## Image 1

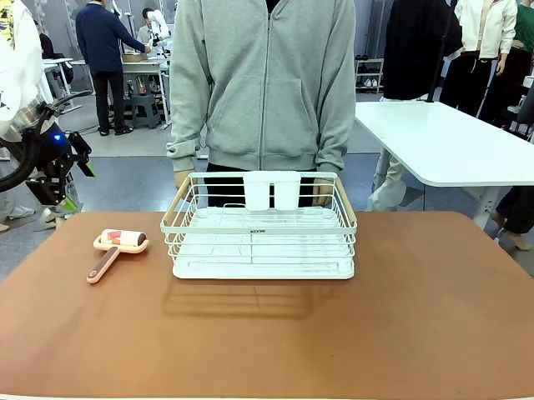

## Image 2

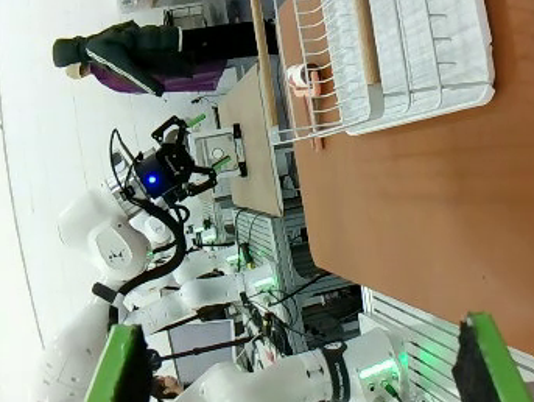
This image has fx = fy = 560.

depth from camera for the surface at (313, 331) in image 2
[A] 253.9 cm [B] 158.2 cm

A

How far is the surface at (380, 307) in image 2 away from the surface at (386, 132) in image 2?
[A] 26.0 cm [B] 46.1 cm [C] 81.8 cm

B

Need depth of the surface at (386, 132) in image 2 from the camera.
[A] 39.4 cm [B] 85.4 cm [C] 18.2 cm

B

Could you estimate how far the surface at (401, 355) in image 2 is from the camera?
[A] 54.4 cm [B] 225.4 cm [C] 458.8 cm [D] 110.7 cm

D

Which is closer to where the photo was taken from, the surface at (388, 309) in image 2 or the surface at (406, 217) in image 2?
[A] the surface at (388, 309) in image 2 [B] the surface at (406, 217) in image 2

B

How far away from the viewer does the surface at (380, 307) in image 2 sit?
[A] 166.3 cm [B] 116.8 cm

B

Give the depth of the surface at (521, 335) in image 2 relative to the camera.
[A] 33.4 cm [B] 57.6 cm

B

